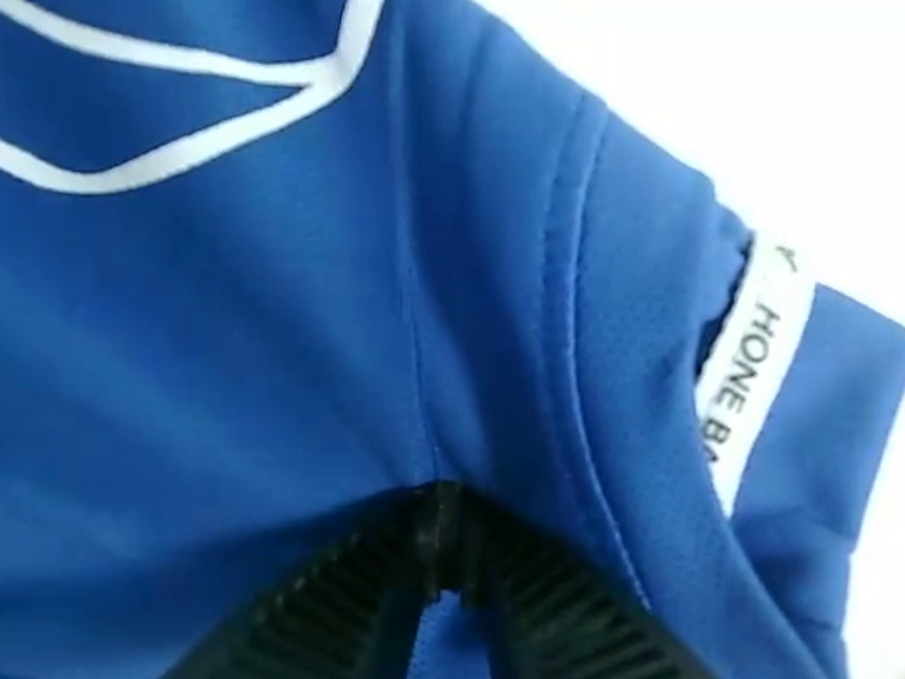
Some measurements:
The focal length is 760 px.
<question>Based on this photo, what's the distance between the white label at pixel (751, 368) and the blue shirt at pixel (204, 301)? Give it in centimeters.</question>
<answer>8.3</answer>
<question>Distance of the blue shirt from the lens? Give it in centimeters.</question>
<answer>11.5</answer>
<question>How long is the white label? Give it in centimeters.</question>
<answer>3.3</answer>
